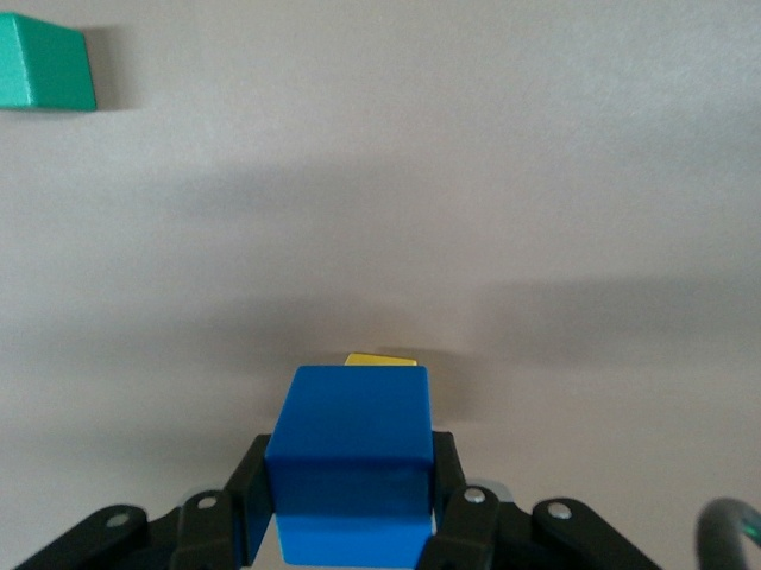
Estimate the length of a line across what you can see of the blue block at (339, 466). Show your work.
Actual span: about 4.8 cm
Edges: (266, 466), (432, 466)
Apparent span = 432 - 266 = 166 px
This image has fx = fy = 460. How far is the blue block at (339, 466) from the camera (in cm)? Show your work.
Depth = focal length * actual span / apparent span = 460 * 4.8 / 166 = 13.3 cm
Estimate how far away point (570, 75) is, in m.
0.259
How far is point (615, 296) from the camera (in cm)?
29.3
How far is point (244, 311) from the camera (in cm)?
34.1
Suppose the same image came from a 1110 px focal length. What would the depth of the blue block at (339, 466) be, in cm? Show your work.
Depth = focal length * actual span / apparent span = 1110 * 4.8 / 166 = 32.1 cm
